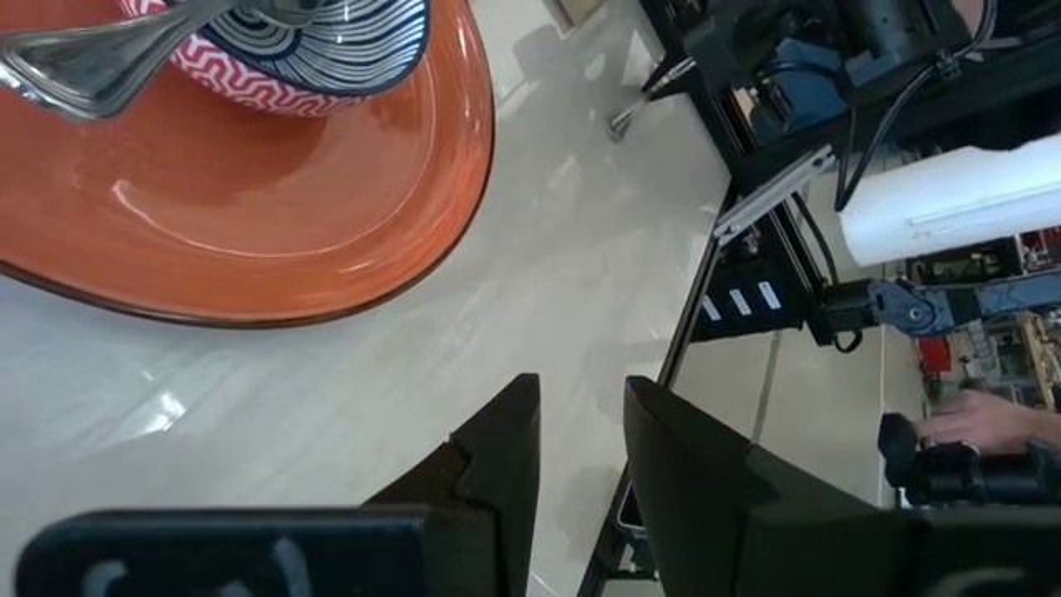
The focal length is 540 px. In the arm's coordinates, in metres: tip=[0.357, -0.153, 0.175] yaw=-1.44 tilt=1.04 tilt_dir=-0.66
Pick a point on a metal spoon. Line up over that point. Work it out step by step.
Metal spoon: pixel (78, 68)
Where the gripper would land: (241, 432)
Error right in the image ≈ -0.083 m
Error up in the image ≈ 0.070 m
Image right, in the arm's axes = (cos(yaw), sin(yaw)) = (cos(-1.44), sin(-1.44)) = (0.130, -0.991)
Image up, in the arm's axes = (-sin(yaw), cos(yaw)) = (0.991, 0.130)
Move = error right × image right + error up × image up = -0.083 × (0.130, -0.991) + 0.070 × (0.991, 0.130) = (0.059, 0.091) m
Goal = tip + move = (0.357, -0.153) + (0.059, 0.091) = (0.416, -0.062) m
Length of the move = √(0.059² + 0.091²) = 0.108 m
Lined up before the move (within 0.02 m)? 0.108 ≥ 0.02, so no
